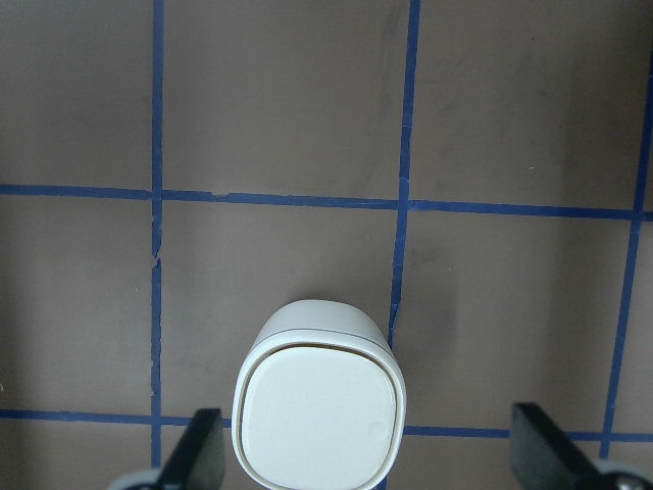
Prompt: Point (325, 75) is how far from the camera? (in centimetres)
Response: The depth is 44.6 centimetres.

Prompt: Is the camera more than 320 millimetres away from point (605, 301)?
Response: yes

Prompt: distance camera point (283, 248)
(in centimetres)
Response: Its depth is about 47.1 centimetres.

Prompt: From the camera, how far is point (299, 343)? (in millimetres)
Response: 349 millimetres or so.

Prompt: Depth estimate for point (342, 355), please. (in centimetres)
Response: Estimated at 34.4 centimetres.

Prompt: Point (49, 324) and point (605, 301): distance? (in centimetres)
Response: Estimated: 56.9 centimetres.

